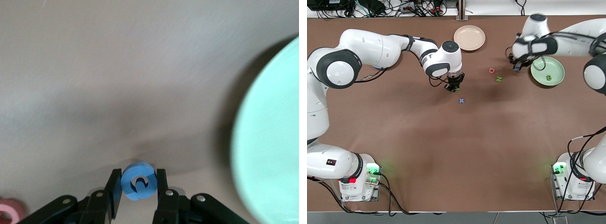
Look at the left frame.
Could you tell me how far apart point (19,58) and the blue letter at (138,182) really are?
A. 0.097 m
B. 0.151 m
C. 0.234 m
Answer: B.
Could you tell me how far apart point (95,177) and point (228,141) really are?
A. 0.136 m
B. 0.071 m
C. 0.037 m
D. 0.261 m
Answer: A.
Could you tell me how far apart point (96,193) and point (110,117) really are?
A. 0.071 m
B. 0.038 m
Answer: A.
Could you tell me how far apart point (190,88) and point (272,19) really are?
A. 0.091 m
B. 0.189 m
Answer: A.
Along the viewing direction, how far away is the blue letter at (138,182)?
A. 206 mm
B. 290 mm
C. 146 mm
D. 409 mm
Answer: C.
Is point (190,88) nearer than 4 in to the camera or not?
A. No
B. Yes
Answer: A.
